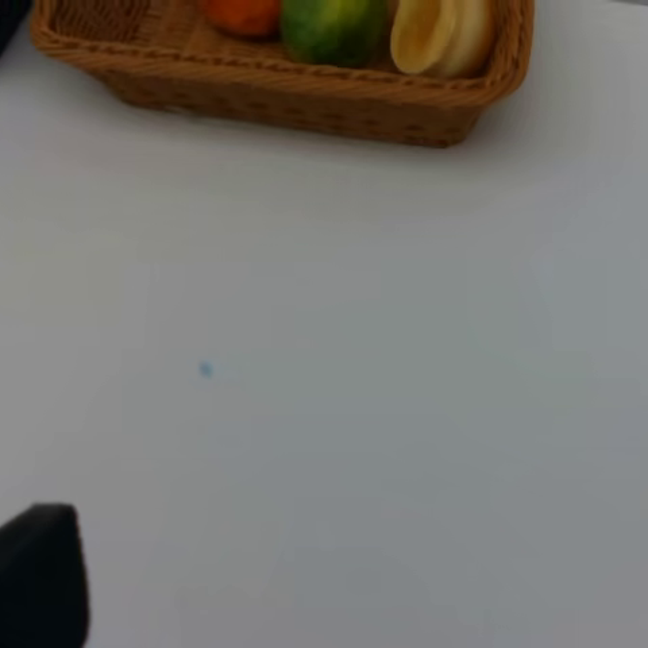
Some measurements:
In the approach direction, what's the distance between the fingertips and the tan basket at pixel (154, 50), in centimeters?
Roughly 39.3 cm.
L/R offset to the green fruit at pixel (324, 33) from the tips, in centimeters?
Left: 3.7 cm.
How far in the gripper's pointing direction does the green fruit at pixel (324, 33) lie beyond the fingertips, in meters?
Roughly 0.433 m.
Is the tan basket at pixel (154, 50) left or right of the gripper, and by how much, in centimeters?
Left: 13.1 cm.
